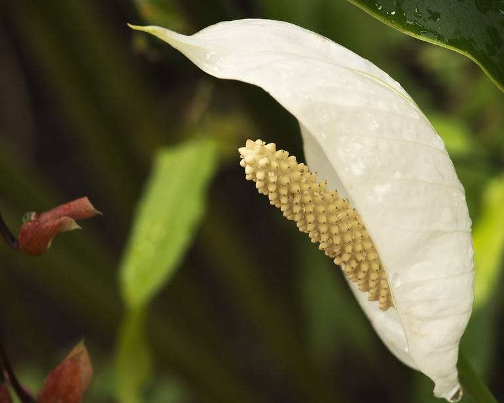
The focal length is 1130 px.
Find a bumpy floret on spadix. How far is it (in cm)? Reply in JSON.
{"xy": [318, 215], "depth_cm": 27.4}
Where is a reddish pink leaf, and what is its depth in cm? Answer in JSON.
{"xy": [52, 225], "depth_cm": 27.0}
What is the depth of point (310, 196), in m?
0.272
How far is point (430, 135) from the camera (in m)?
0.265
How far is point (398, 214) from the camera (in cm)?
25.6
